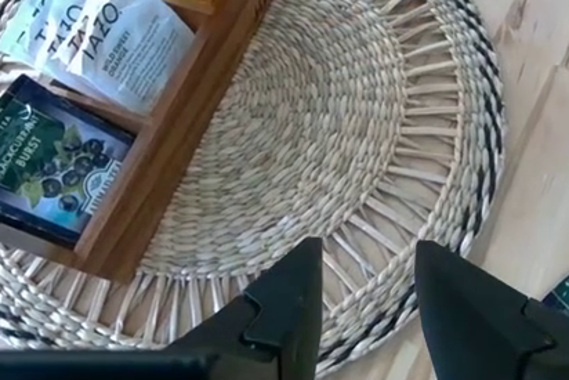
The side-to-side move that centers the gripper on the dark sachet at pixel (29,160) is 16.5cm left.
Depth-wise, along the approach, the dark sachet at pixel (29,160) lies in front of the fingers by 11.7cm.
